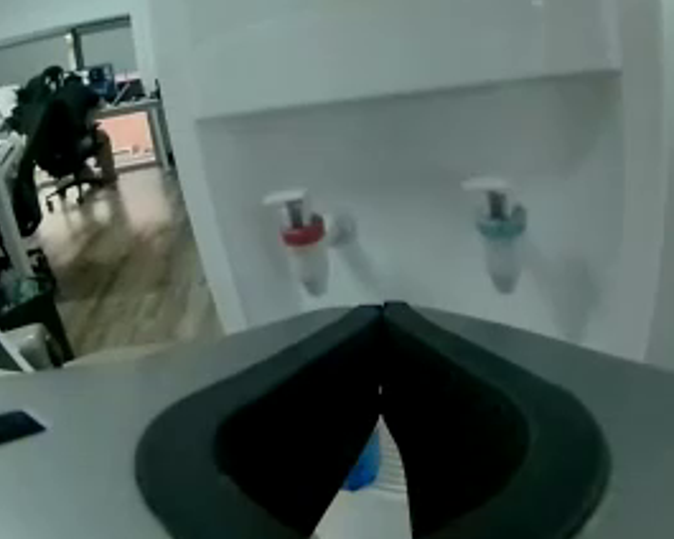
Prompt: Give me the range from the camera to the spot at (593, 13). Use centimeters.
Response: 12.8

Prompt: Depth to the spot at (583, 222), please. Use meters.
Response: 0.205

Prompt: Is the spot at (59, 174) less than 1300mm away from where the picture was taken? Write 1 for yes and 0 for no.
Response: 0

